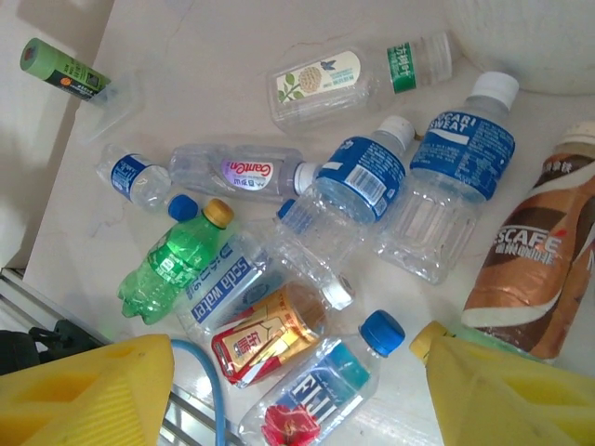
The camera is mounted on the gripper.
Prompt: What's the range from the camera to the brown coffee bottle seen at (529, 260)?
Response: About 22.4 cm.

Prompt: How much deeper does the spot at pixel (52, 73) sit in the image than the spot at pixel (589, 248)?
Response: About 28.6 cm.

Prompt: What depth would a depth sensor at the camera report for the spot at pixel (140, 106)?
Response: About 53.2 cm.

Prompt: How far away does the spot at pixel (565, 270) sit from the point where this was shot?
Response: About 21.8 cm.

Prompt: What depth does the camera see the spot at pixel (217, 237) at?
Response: About 39.3 cm.

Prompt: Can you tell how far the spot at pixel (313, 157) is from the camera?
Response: About 37.7 cm.

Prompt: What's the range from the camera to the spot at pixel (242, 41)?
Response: About 45.8 cm.

